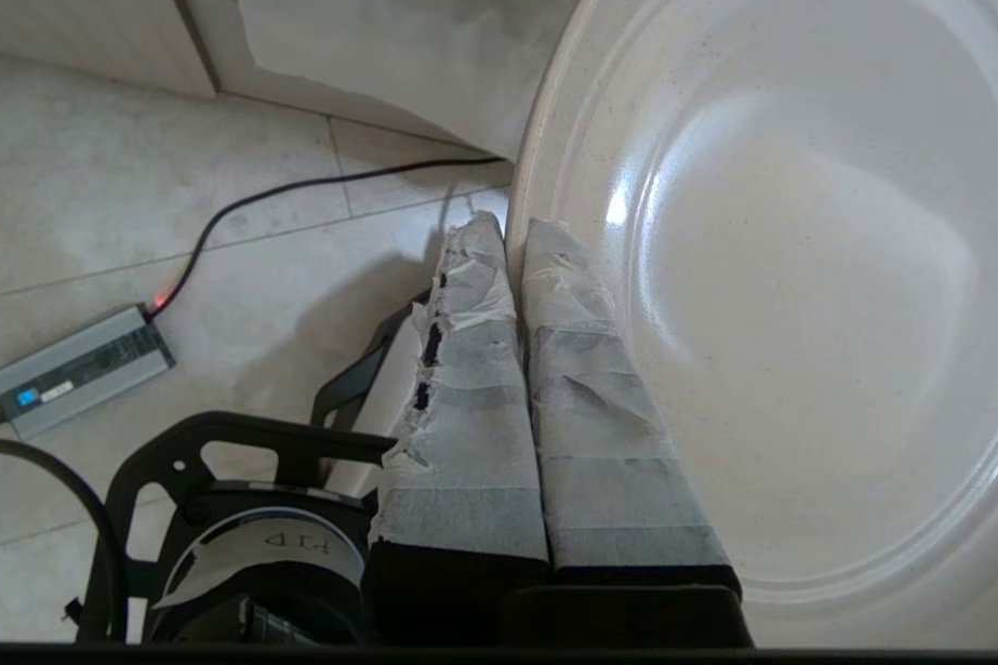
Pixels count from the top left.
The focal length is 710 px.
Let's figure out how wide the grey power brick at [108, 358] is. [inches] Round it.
4 inches
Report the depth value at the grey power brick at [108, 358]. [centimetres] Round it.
97 centimetres
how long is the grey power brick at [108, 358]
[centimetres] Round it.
23 centimetres
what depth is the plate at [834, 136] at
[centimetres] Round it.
17 centimetres
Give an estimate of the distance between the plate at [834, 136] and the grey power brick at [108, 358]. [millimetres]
988 millimetres
